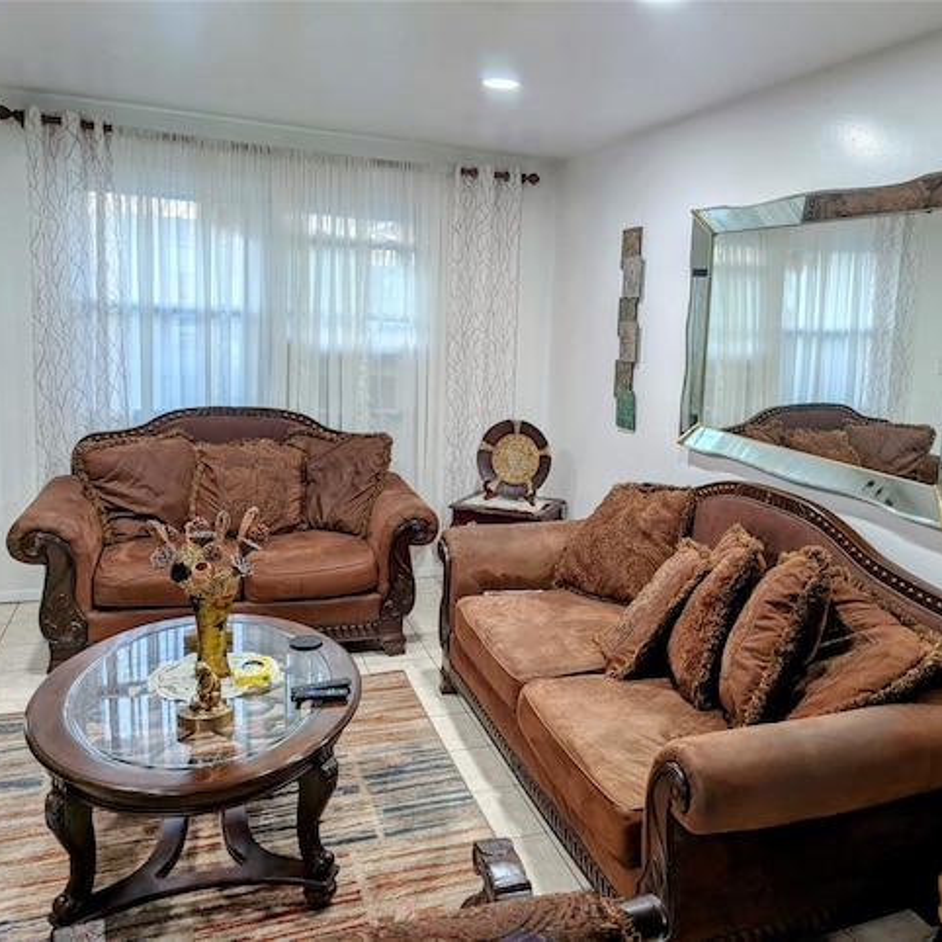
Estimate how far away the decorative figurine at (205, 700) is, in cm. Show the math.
Edges: (204, 661), (204, 734)
True span ≈ 18.5 cm
Apparent span = 734 − 661 = 73 px
Focal length ≈ 890 px
Depth = focal length × true span / apparent span = 890 × 18.5 / 73 = 225.5 cm
